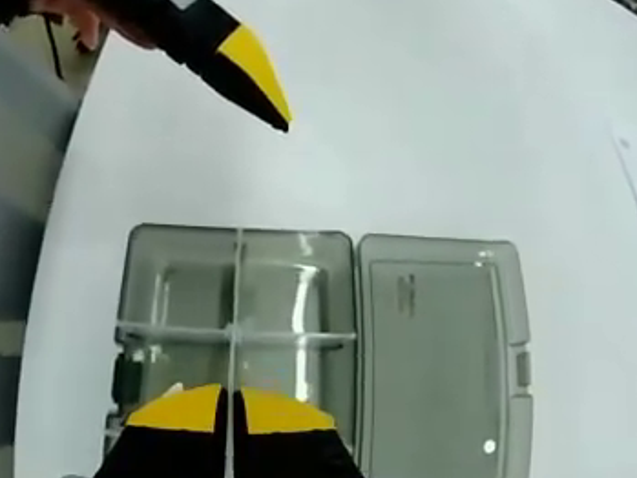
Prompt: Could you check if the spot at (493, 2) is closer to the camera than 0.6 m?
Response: Yes

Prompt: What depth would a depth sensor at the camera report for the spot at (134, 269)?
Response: It's about 0.178 m away.

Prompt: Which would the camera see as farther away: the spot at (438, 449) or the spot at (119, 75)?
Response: The spot at (119, 75) is further.

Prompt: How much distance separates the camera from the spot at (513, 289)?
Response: About 0.225 m.

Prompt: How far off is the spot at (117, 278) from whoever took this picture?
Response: The depth is 0.215 m.

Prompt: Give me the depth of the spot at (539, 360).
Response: Estimated at 0.242 m.

